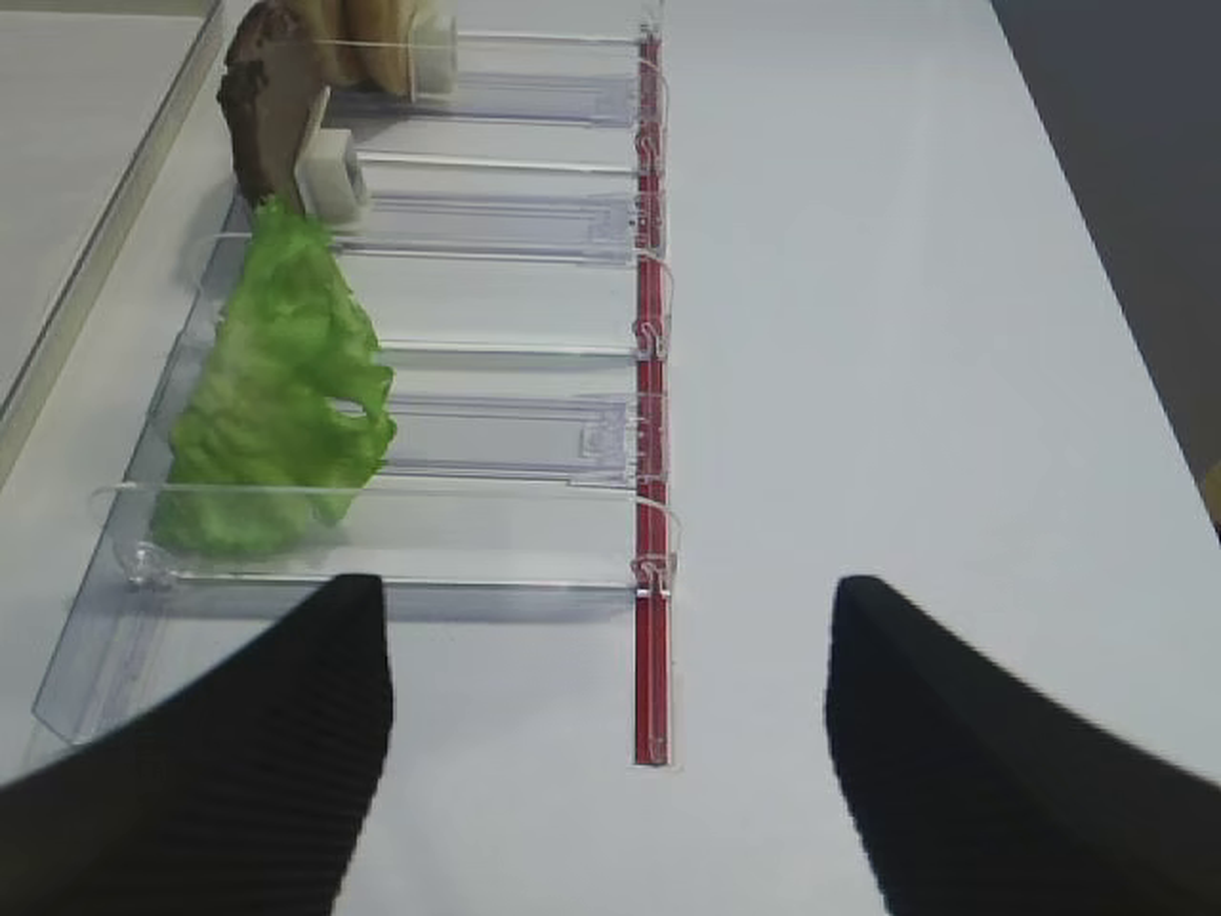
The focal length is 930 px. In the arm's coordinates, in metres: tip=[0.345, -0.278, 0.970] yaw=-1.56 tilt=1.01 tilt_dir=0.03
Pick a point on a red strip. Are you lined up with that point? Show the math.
Red strip: at (653, 479)
Spot straight below the gripper: (631, 883)
Error right in the image ≈ 0.009 m
Error up in the image ≈ 0.135 m
Image right, in the arm's axes = (cos(yaw), sin(yaw)) = (cos(-1.56), sin(-1.56)) = (0.011, -1.000)
Image up, in the arm's axes = (-sin(yaw), cos(yaw)) = (1.000, 0.011)
Move = error right * image right + error up * image up = 0.009 * (0.011, -1.000) + 0.135 * (1.000, 0.011) = (0.135, -0.008) m
New position = tip + move = (0.345, -0.278) + (0.135, -0.008) = (0.480, -0.286) m
Distance to move = sqrt(0.135^2 + (-0.008)^2) = 0.135 m
Lined up (within 0.02 m)? 0.135 >= 0.02, so no
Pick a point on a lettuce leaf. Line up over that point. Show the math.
Lettuce leaf: at (275, 390)
Spot straight below the gripper: (631, 883)
Error right in the image ≈ -0.107 m
Error up in the image ≈ 0.128 m
Image right, in the arm's axes = (cos(yaw), sin(yaw)) = (cos(-1.56), sin(-1.56)) = (0.011, -1.000)
Image up, in the arm's axes = (-sin(yaw), cos(yaw)) = (1.000, 0.011)
Move = error right * image right + error up * image up = -0.107 * (0.011, -1.000) + 0.128 * (1.000, 0.011) = (0.127, 0.108) m
New position = tip + move = (0.345, -0.278) + (0.127, 0.108) = (0.472, -0.170) m
Distance to move = sqrt(0.127^2 + 0.108^2) = 0.167 m
Already lined up (within 0.02 m)? 0.167 >= 0.02, so no
